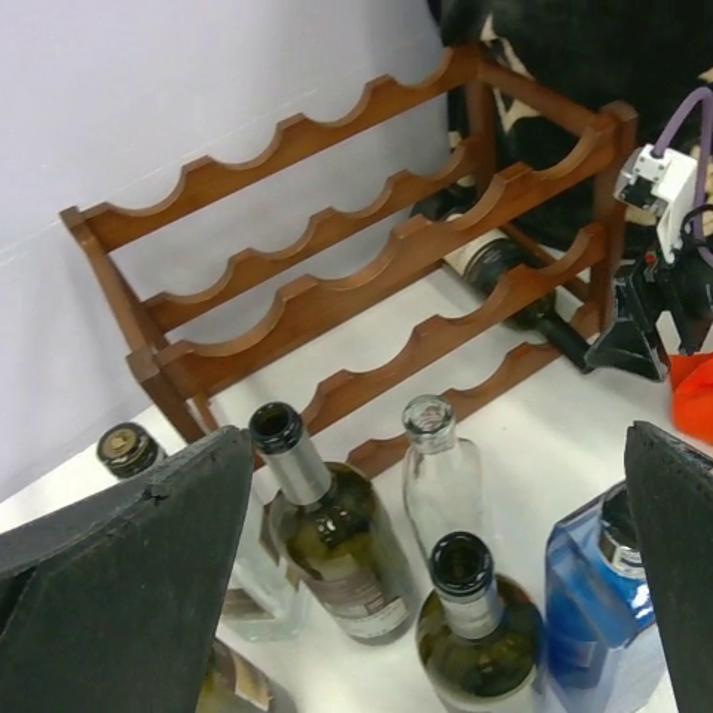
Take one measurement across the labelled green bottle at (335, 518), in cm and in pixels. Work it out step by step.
Real size ≈ 7.5 cm
Endpoints: (272, 550), (378, 497)
Size in the image = sqrt((378 - 272)^2 + (550 - 497)^2) = 119 px
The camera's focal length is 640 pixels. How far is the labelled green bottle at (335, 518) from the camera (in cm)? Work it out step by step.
Distance from the camera = focal length * real size / size in the image = 640 * 7.5 / 119 = 40.3 cm
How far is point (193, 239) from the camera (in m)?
0.675
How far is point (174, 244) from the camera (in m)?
0.664
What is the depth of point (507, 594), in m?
0.347
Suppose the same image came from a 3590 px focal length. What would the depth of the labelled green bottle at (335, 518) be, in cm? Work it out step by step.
Distance from the camera = focal length * real size / size in the image = 3590 * 7.5 / 119 = 226.3 cm
